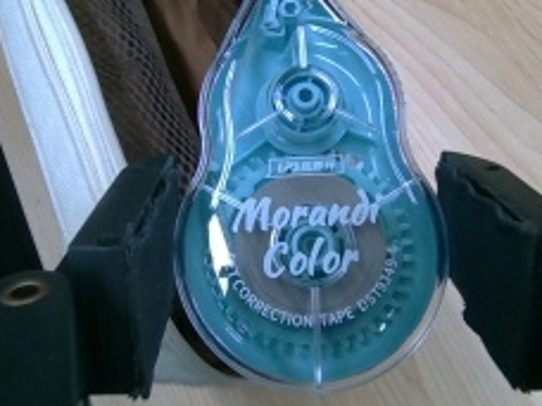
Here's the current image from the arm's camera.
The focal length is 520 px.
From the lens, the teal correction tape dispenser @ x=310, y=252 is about 84 millimeters away.
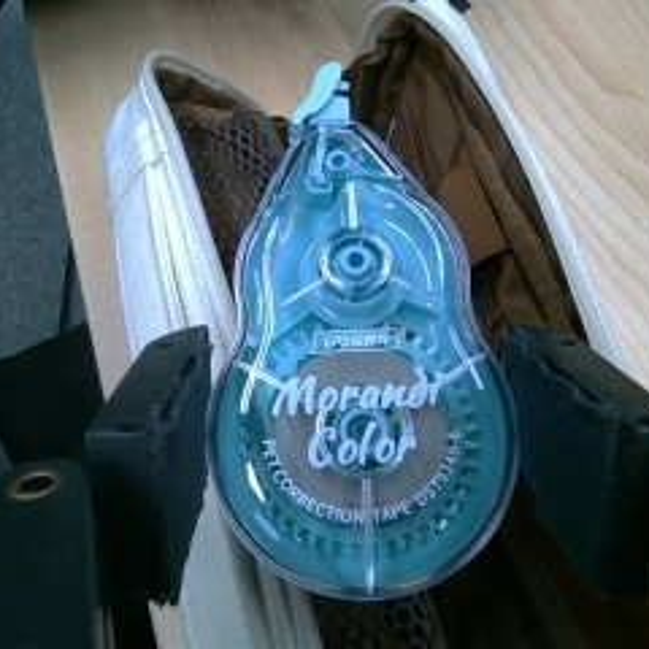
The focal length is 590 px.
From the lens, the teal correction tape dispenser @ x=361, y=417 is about 84 millimeters away.
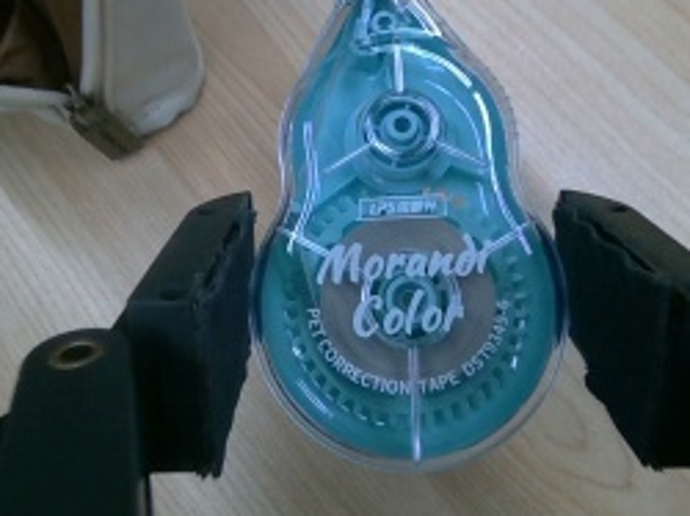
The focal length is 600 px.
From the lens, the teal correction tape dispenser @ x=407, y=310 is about 82 millimeters away.
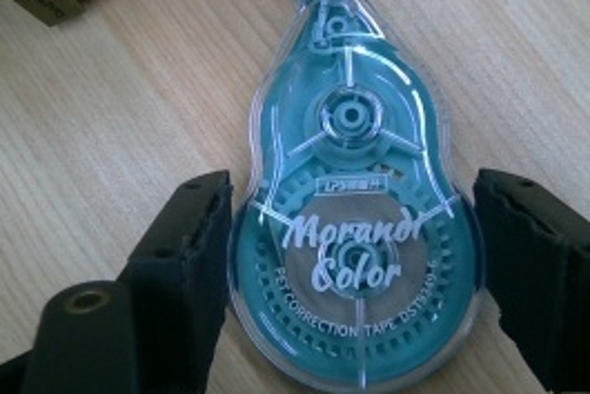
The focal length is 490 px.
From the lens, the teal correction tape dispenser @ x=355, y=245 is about 82 millimeters away.
